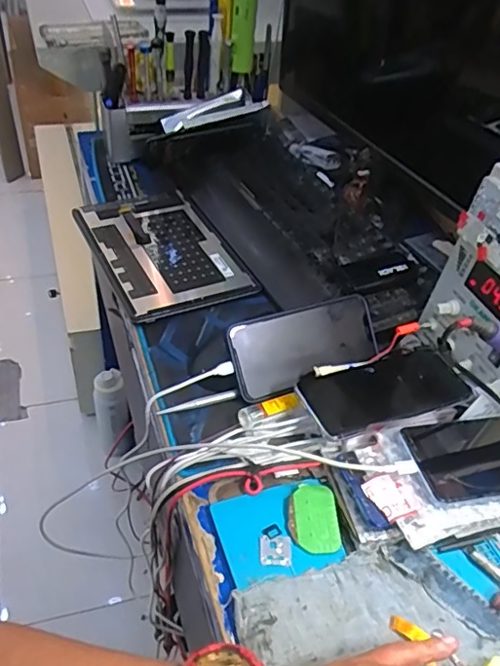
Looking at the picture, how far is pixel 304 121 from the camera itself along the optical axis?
1.142 m

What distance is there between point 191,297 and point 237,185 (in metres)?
0.254

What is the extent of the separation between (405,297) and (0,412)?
1.251 meters

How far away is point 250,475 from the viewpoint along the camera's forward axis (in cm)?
47.7

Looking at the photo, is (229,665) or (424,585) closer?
(229,665)

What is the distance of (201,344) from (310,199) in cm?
31.4

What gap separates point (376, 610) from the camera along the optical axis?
0.405 m

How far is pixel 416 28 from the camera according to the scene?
3.441 feet

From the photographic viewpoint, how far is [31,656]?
316mm

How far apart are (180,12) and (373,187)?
1.686 feet

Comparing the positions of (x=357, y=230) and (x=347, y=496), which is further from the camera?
(x=357, y=230)

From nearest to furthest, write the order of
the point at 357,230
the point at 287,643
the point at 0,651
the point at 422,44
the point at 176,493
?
the point at 0,651 < the point at 287,643 < the point at 176,493 < the point at 357,230 < the point at 422,44

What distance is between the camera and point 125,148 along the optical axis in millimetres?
908

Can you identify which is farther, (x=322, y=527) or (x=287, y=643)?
(x=322, y=527)

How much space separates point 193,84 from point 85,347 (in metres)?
0.685

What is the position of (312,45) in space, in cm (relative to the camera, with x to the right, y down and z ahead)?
(10.8, -50.8, 105.4)

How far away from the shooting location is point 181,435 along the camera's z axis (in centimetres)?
51.7

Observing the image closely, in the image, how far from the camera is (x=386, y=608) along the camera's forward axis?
0.407 m

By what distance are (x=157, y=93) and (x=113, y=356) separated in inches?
23.62

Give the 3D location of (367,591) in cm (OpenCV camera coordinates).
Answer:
(9.0, 19.7, 41.4)

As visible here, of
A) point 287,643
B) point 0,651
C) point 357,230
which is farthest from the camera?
point 357,230

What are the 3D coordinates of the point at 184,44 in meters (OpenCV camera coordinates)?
(-0.106, -0.458, 0.934)

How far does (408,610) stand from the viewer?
16.01 inches
